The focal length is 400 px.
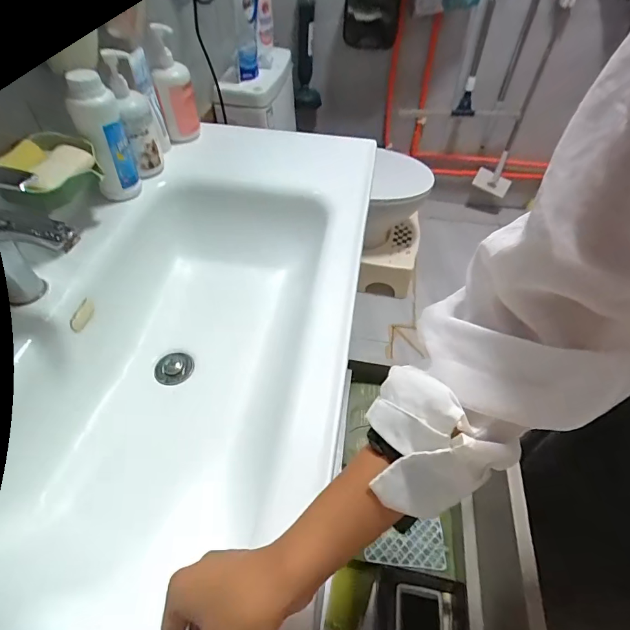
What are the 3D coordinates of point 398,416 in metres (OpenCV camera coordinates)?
(0.053, 0.065, 0.254)

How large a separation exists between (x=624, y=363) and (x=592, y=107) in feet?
0.504

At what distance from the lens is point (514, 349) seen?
0.257 m

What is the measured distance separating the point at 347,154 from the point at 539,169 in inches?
55.92

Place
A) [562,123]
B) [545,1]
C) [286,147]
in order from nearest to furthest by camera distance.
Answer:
1. [286,147]
2. [545,1]
3. [562,123]

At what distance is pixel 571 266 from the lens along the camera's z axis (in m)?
0.234

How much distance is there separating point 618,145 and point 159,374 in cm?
60.8

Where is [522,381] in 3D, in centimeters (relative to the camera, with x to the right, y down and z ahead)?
(13.4, 4.3, 25.7)

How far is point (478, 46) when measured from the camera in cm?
156.9

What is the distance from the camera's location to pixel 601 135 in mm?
219

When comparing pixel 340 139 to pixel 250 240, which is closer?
pixel 250 240

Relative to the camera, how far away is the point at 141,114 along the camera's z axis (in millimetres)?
643

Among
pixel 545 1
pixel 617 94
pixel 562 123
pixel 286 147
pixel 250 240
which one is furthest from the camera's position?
pixel 562 123

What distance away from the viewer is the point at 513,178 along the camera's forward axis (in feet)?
6.175

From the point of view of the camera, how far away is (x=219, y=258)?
0.738m

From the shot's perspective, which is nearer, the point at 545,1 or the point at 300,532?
the point at 300,532

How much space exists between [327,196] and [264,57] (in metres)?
0.539

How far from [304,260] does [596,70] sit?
69.81 inches

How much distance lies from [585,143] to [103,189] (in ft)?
2.079

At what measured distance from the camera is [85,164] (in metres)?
0.572

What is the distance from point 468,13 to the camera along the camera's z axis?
1484 millimetres

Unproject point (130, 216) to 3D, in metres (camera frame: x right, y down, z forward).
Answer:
(-0.310, -0.166, 0.673)

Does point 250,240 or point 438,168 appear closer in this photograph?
point 250,240
